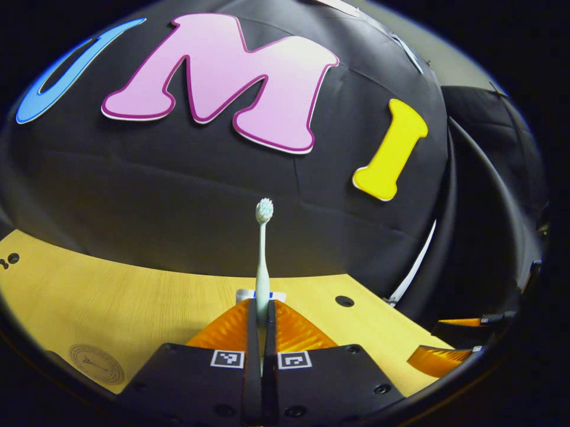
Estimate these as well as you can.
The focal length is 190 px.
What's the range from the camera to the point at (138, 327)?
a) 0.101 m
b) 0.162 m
b
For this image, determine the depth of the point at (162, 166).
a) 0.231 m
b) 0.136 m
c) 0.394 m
a
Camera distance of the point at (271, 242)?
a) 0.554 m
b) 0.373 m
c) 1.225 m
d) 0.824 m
b
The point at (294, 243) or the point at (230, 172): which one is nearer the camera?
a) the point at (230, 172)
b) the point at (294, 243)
a
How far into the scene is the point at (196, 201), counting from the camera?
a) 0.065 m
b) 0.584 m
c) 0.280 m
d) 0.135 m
c
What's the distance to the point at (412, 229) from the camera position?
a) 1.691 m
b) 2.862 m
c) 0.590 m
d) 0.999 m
c
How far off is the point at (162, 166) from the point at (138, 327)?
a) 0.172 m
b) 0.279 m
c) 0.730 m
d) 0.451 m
b
